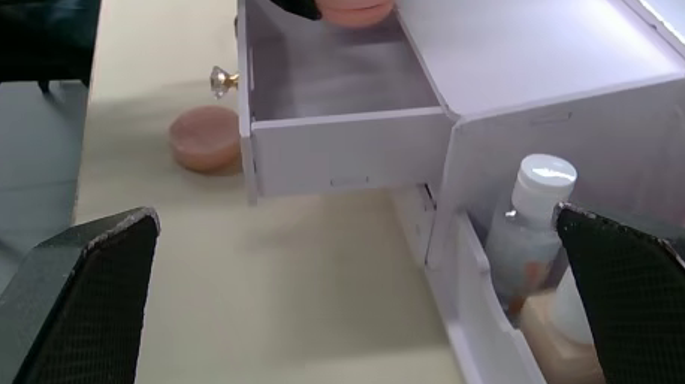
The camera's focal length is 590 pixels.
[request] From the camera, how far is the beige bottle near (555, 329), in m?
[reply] Approx. 0.234 meters.
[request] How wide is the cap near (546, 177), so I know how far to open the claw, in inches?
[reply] Approx. 0.8 inches.
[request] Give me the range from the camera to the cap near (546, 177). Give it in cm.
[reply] Approx. 23.8 centimeters.
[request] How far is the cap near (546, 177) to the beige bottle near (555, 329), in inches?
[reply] Approx. 2.4 inches.
